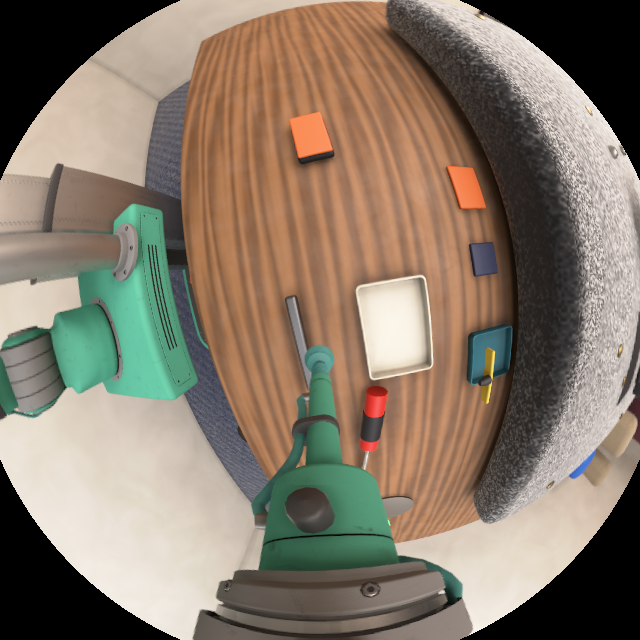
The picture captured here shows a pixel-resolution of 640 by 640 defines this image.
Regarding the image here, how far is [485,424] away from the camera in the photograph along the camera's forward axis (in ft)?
1.024

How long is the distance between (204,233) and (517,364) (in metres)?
0.594

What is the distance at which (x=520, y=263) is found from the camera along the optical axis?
0.689ft

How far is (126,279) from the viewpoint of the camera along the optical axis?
0.217 m

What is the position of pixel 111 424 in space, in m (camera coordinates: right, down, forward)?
(-1.149, 0.576, 0.640)

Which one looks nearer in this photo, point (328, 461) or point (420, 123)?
point (328, 461)

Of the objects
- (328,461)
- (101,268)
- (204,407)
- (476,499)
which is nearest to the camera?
(328,461)

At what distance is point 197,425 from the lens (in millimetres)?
1341

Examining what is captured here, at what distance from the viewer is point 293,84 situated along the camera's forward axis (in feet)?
0.719

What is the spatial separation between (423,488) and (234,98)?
39.52 inches

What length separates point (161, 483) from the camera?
78.9 centimetres

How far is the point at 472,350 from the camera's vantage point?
0.886 ft

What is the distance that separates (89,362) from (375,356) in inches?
18.70

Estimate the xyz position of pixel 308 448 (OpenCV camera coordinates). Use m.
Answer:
(-0.006, 0.063, 0.090)

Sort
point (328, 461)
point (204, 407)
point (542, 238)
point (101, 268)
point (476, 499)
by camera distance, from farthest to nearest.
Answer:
point (204, 407) > point (476, 499) > point (101, 268) > point (542, 238) > point (328, 461)

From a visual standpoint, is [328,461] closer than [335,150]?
Yes

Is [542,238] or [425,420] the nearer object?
[542,238]

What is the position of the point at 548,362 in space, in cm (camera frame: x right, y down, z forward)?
(32.8, 6.1, 16.8)

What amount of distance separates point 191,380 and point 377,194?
0.416m

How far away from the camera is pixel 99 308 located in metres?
0.230

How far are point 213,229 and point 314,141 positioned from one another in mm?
215

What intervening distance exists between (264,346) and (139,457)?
1332 millimetres

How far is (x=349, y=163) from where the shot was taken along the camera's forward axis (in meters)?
0.254
